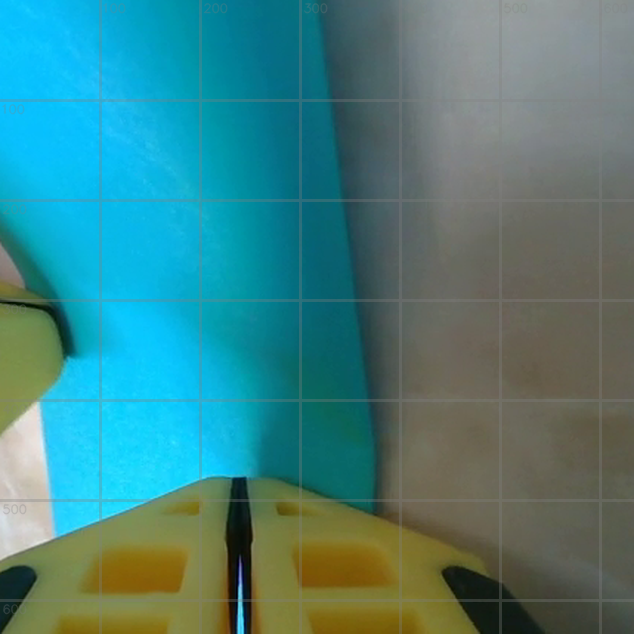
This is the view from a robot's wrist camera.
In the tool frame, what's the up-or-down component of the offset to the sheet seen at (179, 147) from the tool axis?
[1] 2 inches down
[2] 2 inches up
[2] 2 inches up
